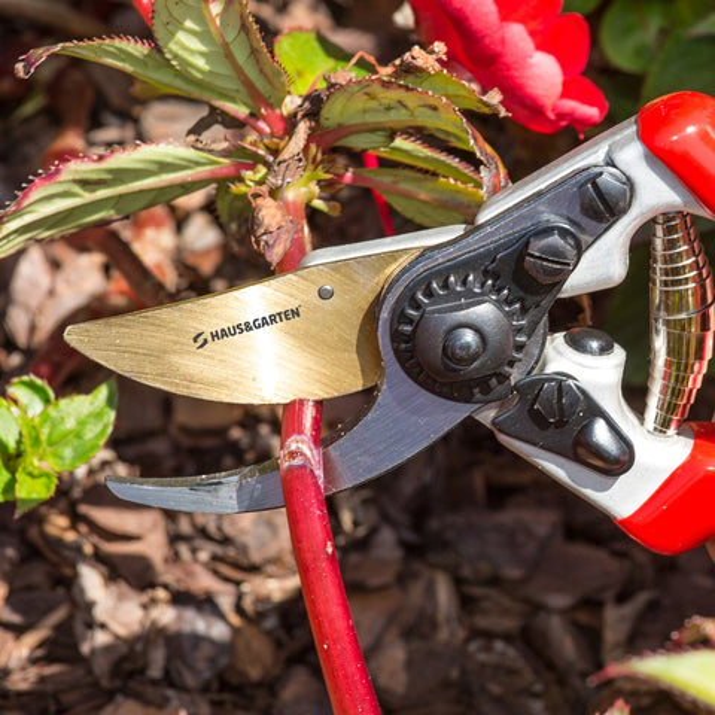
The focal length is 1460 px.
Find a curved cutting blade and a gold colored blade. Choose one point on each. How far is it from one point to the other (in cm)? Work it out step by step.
Curved cutting blade: at (343, 456), depth ≈ 27.9 cm
Gold colored blade: at (255, 335), depth ≈ 27.4 cm
Offset across the image ≈ 2.8 cm
Depth offset = 27.9 − 27.4 = 0.5 cm
Distance = √(offset across the image² + depth offset²) = √(2.8² + 0.5²) = 2.8 cm
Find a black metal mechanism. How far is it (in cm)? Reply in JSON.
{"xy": [498, 289], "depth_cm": 26.8}
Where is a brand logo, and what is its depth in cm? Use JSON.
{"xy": [245, 326], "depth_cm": 27.3}
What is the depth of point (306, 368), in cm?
27.9
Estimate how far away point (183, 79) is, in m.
0.29
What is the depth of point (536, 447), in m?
0.28
